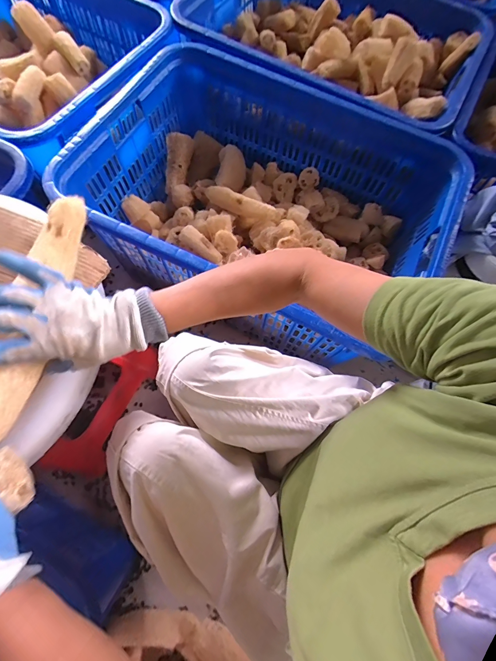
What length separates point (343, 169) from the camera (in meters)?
0.90

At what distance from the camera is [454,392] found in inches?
9.01

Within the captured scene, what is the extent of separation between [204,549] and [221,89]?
3.494 ft

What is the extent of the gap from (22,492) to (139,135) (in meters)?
0.84

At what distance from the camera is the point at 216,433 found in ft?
1.51

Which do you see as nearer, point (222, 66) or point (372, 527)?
point (372, 527)

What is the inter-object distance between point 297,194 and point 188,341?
64.5cm

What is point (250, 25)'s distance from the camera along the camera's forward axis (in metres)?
1.02

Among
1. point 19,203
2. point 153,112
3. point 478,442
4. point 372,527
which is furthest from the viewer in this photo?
point 153,112

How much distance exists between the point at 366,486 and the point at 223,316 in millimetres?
229

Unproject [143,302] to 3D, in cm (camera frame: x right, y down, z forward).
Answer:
(-11.7, -3.2, 35.1)

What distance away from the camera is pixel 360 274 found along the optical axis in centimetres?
34.5

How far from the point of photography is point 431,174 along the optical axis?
2.500 ft

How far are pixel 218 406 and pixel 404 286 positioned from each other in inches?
11.39

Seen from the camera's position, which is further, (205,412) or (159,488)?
(205,412)

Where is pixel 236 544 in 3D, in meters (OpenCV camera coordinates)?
(-0.014, 0.265, 0.386)

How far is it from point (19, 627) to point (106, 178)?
2.698 ft

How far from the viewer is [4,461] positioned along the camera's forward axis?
313 millimetres

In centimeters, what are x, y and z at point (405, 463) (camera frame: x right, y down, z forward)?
(12.3, 10.4, 24.5)

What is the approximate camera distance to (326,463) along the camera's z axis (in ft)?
1.12

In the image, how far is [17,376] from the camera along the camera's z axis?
31.8 centimetres

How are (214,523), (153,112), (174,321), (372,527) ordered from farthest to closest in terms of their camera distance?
(153,112)
(214,523)
(174,321)
(372,527)

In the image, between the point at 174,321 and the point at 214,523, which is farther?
the point at 214,523
